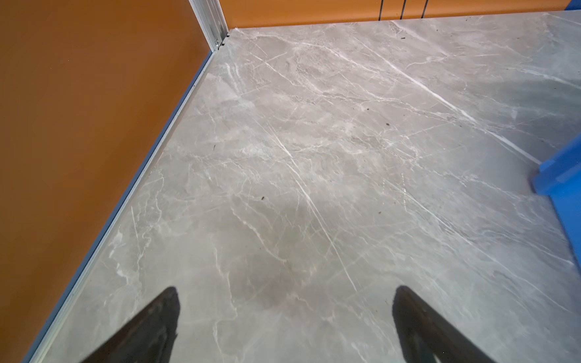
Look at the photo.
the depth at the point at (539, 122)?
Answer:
Roughly 0.241 meters.
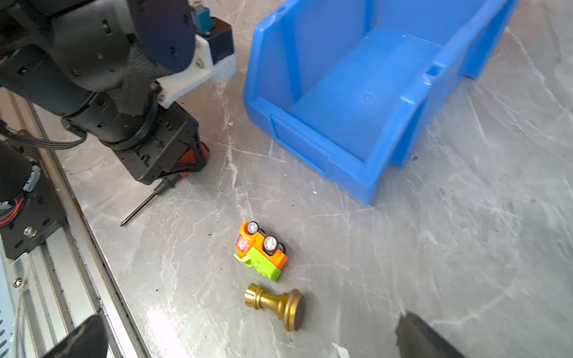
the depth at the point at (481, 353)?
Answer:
Roughly 0.228 meters.
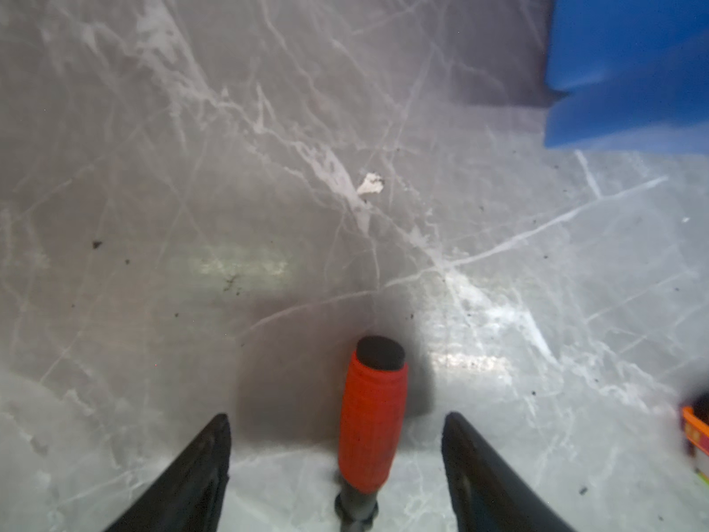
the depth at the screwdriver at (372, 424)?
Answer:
Roughly 0.087 meters.
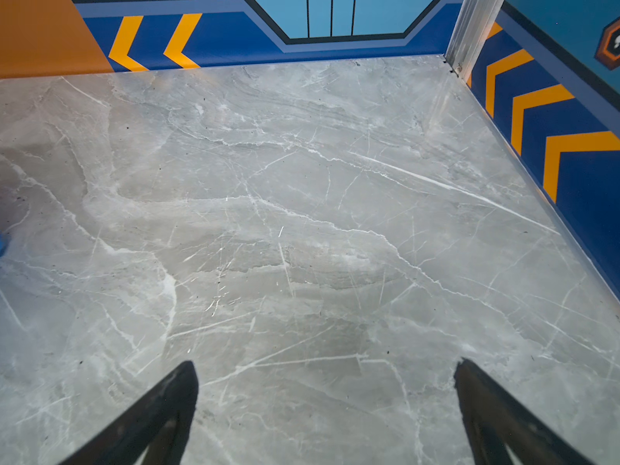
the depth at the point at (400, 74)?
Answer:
Roughly 0.392 meters.
